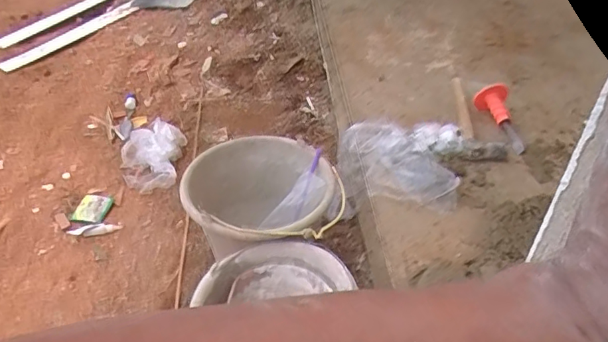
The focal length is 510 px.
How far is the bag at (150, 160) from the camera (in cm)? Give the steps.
Edges: (156, 118), (156, 188)
True size parallel to the image plane ≈ 17.5 cm
Size in the image = 188 - 118 = 70 px
Depth = focal length · true size / size in the image = 510 · 17.5 / 70 = 127.5 cm
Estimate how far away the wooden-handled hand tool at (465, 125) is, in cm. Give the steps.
Edges: (459, 78), (460, 158)
True size parallel to the image plane ≈ 18.8 cm
Size in the image = √((460 - 459)² + (158 - 78)²) = 80 px
Depth = focal length · true size / size in the image = 510 · 18.8 / 80 = 119.8 cm
